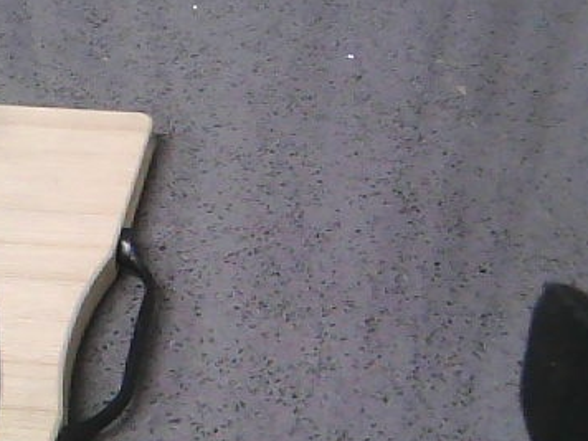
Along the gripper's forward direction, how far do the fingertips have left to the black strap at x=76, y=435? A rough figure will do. 135 mm.
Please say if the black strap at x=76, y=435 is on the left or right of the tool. Left.
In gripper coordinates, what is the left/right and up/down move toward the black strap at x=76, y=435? 69 mm left; 134 mm down.
